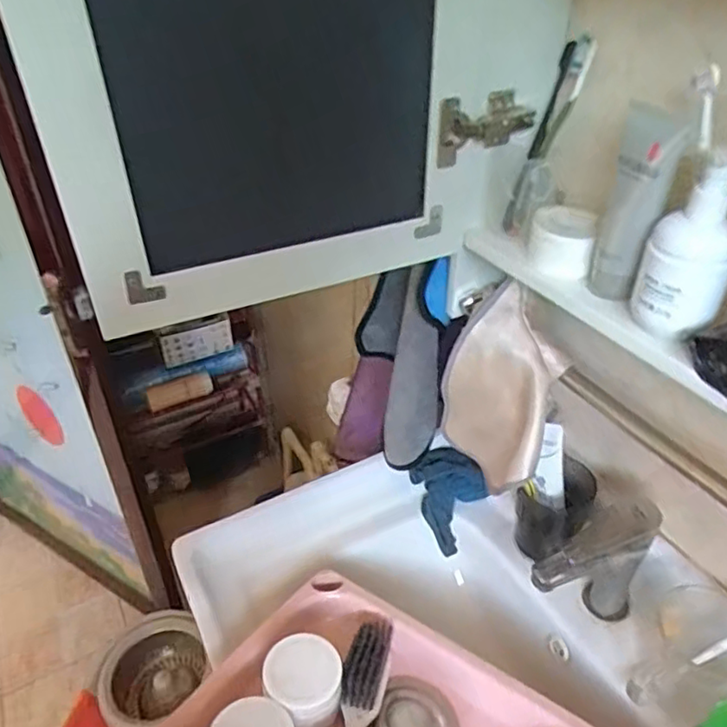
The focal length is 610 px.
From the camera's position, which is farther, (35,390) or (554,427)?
(35,390)

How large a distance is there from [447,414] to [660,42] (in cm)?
39.9

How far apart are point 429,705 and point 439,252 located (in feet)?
1.435

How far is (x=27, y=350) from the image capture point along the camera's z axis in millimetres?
1150

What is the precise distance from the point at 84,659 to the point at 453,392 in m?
1.352

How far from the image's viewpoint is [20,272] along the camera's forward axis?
0.991 meters

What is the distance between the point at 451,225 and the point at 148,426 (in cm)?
145.9

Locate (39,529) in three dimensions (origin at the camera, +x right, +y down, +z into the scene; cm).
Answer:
(-88.1, 45.1, 167.2)

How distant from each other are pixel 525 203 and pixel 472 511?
0.386 metres

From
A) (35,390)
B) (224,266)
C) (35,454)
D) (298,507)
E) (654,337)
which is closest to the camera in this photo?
(654,337)

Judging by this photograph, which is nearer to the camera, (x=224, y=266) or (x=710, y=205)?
(x=710, y=205)

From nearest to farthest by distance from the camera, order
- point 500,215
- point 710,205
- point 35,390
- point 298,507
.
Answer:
point 710,205 < point 500,215 < point 298,507 < point 35,390

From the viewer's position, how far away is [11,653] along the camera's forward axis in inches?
59.81

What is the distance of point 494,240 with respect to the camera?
0.612 metres

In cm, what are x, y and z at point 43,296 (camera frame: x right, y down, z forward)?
(-50.6, -10.6, 97.3)

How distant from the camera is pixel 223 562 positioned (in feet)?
2.410

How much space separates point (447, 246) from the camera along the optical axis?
62.8 centimetres

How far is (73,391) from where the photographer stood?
1.174 meters

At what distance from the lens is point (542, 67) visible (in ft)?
1.849

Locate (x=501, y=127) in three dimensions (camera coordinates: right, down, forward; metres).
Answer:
(0.129, -0.221, 0.577)

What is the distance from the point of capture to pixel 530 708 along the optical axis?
562 mm

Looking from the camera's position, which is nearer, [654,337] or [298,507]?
[654,337]

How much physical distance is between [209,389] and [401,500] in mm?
1062
